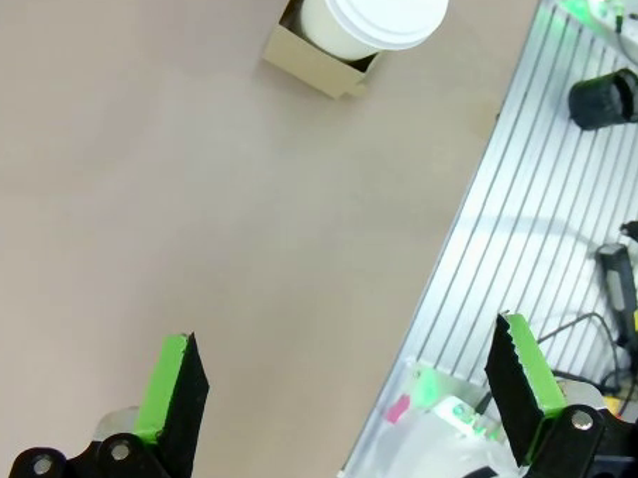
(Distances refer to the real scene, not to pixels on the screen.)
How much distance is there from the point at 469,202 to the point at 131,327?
1.524 ft

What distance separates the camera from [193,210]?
45.5 cm

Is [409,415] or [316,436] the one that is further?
[409,415]

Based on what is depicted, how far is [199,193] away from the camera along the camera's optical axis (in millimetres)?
455

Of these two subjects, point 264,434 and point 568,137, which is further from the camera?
point 568,137

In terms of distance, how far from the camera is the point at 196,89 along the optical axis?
449 mm

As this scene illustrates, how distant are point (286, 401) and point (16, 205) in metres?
0.32

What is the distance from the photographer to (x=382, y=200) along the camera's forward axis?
0.50 m

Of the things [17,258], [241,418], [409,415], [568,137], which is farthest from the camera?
[568,137]

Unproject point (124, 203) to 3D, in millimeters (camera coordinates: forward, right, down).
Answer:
(439, -176, -31)

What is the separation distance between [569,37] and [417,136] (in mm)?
435

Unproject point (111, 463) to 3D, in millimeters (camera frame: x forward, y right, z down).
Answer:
(88, -40, 44)

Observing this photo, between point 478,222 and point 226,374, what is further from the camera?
point 478,222

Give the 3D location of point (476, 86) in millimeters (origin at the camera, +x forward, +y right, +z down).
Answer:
(518, 171, -163)

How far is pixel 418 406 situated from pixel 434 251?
263mm

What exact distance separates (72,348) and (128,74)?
261 millimetres

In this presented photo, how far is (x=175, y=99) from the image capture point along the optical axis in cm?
44.5

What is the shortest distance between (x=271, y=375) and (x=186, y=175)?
0.670 ft

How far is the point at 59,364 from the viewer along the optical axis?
0.43 m

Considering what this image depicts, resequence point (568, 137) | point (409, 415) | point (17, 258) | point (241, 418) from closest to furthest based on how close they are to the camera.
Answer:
point (17, 258)
point (241, 418)
point (409, 415)
point (568, 137)

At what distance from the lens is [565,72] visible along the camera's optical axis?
71.6 centimetres

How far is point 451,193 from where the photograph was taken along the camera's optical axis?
0.52 m

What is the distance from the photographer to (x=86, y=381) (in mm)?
437
